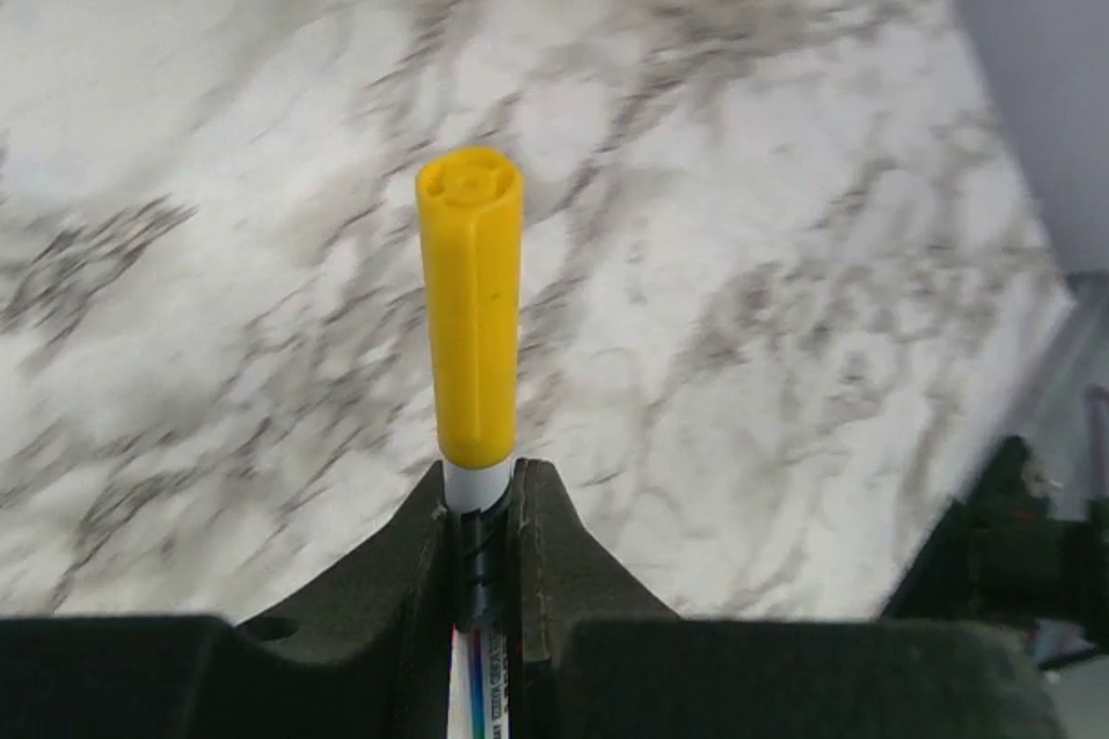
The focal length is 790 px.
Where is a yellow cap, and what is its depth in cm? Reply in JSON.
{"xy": [470, 186], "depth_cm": 8.7}
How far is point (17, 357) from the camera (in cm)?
23.9
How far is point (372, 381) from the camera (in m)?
0.302
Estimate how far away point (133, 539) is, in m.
0.253
